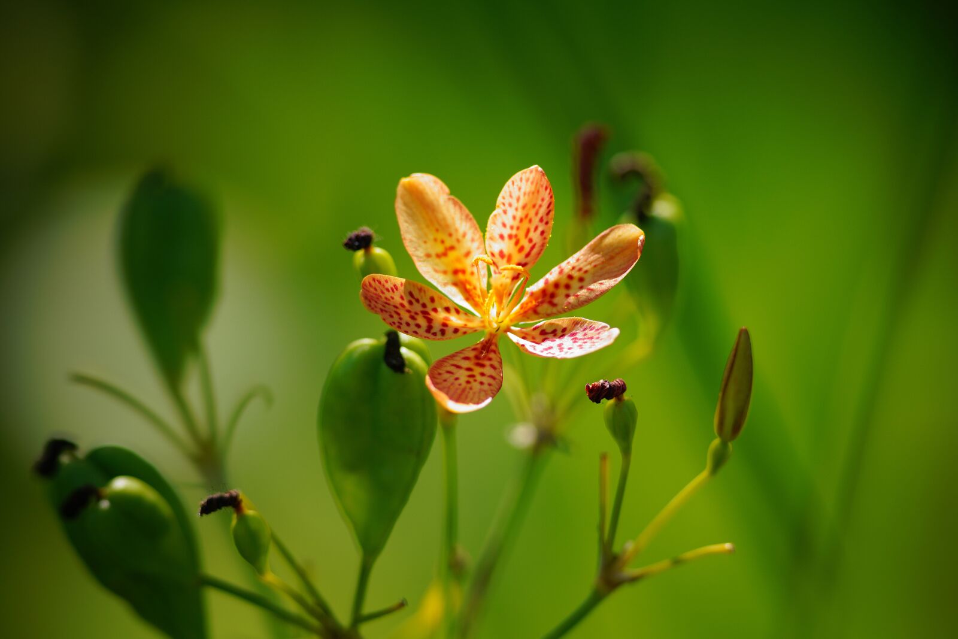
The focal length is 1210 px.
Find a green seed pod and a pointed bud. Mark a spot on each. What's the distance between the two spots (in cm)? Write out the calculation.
Green seed pod: at (376, 433), depth ~ 18.9 cm
Pointed bud: at (735, 389), depth ~ 18.9 cm
Gap across the image ~ 5.7 cm
Depth gap = 18.9 - 18.9 = 0.0 cm
Straight-line distance = sqrt(gap across the image**2 + depth gap**2) = sqrt(5.7**2 + 0.0**2) = 5.7 cm
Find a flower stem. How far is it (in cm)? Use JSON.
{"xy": [135, 407], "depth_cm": 24.6}
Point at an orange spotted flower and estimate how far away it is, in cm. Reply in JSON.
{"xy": [494, 282], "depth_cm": 20.5}
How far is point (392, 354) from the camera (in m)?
0.19
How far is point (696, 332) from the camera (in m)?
0.31
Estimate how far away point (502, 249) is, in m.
0.20
